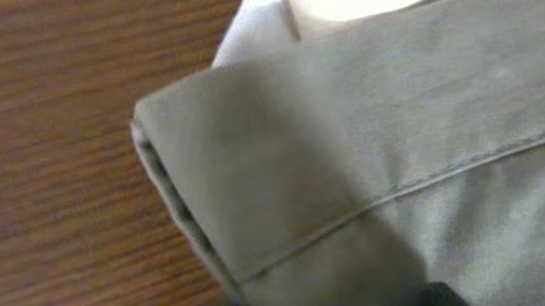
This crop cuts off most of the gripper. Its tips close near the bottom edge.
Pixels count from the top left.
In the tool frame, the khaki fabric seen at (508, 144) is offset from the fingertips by 3.6 centimetres to the right, 3.1 centimetres up and 1.4 centimetres forward.
